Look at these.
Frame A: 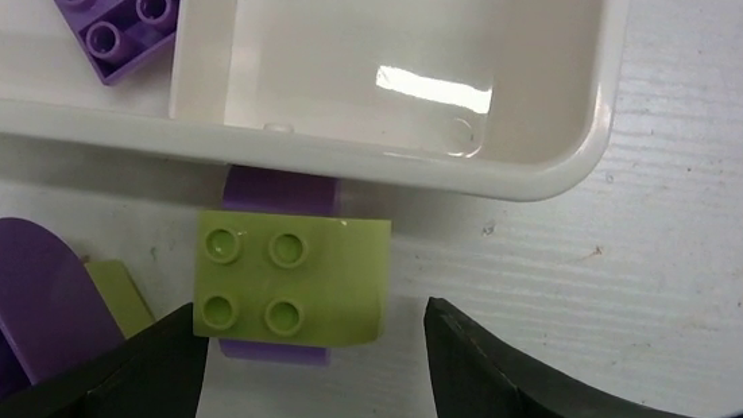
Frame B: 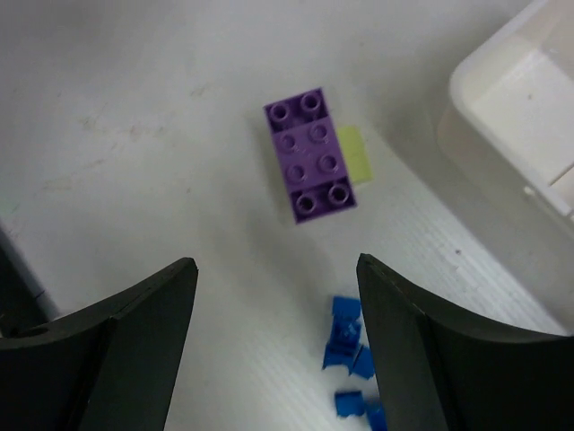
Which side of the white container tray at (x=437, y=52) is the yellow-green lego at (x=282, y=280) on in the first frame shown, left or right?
Left.
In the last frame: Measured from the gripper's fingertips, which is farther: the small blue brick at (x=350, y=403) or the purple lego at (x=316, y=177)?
The small blue brick.
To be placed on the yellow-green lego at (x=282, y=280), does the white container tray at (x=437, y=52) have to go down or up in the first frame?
Down.
